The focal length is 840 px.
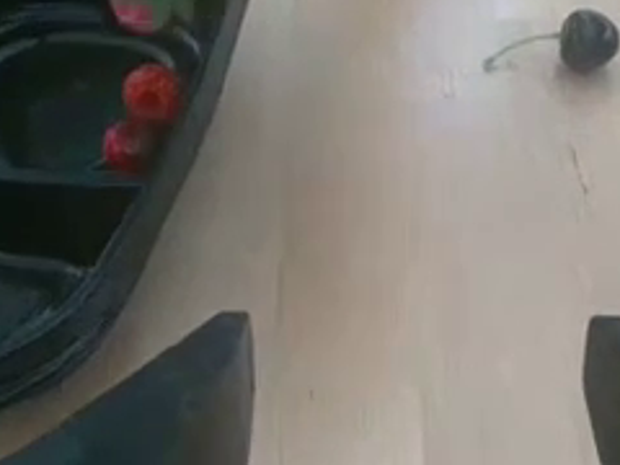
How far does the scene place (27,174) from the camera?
278 millimetres

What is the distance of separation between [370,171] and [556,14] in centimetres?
13.4

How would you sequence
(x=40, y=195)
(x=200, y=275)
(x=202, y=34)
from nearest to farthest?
(x=40, y=195) → (x=200, y=275) → (x=202, y=34)

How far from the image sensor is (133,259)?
0.249 meters

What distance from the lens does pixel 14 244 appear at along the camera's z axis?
0.965ft

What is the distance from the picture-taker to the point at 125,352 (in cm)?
28.3

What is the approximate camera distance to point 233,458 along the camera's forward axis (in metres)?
0.095

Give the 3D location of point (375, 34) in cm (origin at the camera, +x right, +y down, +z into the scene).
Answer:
(3.1, -9.1, 38.4)

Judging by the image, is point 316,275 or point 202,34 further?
point 202,34

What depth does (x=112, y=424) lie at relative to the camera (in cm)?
7.6

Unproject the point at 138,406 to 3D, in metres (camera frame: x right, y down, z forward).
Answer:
(-0.016, 0.016, 0.080)

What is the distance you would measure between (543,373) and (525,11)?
19.4 cm

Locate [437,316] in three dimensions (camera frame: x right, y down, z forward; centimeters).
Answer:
(4.4, 2.9, 28.5)

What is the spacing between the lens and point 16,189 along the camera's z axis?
0.913ft

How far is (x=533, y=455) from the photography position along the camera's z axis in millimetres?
251

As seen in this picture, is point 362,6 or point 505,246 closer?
point 505,246

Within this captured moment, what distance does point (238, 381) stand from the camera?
96 millimetres

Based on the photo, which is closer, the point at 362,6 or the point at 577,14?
the point at 577,14

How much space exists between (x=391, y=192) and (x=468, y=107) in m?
0.058

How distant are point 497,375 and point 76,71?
0.745ft

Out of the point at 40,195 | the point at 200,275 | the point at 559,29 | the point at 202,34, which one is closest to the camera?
the point at 40,195

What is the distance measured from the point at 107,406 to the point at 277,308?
8.31 inches

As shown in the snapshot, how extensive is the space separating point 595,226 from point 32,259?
20.3cm
